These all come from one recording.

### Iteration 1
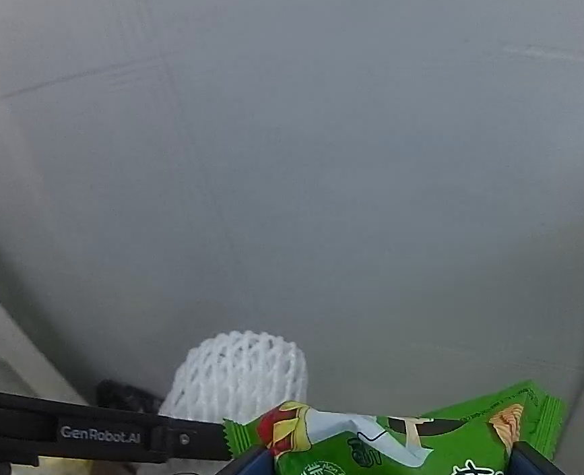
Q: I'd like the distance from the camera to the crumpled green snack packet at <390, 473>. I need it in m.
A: 0.104
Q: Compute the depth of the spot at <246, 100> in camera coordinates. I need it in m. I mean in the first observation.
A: 0.366
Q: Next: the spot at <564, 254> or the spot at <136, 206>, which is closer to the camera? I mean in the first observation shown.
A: spot at <564, 254>

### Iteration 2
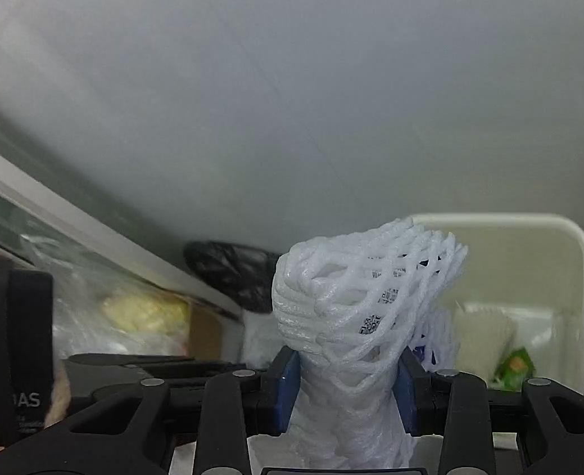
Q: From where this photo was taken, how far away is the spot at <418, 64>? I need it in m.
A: 0.293
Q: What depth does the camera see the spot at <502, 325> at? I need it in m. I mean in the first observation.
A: 0.393
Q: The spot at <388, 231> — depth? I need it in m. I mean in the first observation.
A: 0.382
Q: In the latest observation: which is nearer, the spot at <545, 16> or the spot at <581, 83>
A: spot at <545, 16>
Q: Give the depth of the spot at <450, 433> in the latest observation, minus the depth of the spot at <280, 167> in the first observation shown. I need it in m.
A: -0.325
